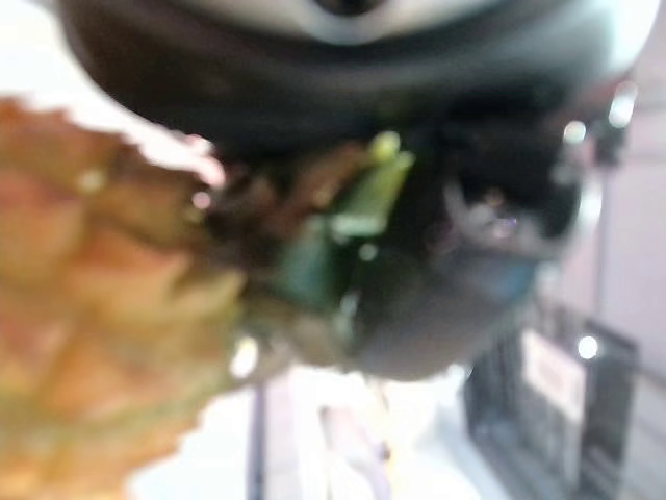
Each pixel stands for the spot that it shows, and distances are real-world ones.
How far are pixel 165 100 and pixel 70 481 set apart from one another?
0.390 feet

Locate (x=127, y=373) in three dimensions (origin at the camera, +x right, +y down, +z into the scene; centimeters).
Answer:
(-7.0, 3.5, 9.9)

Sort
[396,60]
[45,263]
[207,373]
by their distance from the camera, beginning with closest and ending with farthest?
[396,60], [207,373], [45,263]

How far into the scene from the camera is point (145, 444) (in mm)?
106

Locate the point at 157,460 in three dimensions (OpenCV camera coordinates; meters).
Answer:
(-0.070, 0.072, 0.115)

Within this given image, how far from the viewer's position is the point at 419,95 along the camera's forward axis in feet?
0.178

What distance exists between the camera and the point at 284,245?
2.66 inches

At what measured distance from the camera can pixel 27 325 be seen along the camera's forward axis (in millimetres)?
91

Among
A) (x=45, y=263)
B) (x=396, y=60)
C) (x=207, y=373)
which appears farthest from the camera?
(x=45, y=263)

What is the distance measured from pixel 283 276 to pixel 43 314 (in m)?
0.083

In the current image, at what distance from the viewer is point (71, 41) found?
2.09 inches

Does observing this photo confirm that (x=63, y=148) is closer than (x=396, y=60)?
No

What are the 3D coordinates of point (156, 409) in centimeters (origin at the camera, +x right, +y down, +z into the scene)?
(-6.3, 4.8, 10.4)

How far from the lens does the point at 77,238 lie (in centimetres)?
10.0

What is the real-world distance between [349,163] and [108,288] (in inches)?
3.48

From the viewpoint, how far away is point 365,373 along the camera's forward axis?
0.068m

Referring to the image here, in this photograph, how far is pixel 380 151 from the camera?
6.3cm

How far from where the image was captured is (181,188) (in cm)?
8.8

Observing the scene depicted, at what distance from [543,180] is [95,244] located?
0.123 metres

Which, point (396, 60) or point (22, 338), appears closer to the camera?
point (396, 60)

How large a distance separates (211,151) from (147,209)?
0.178ft

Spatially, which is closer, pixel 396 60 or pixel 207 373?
pixel 396 60

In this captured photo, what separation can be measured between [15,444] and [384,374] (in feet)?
0.357
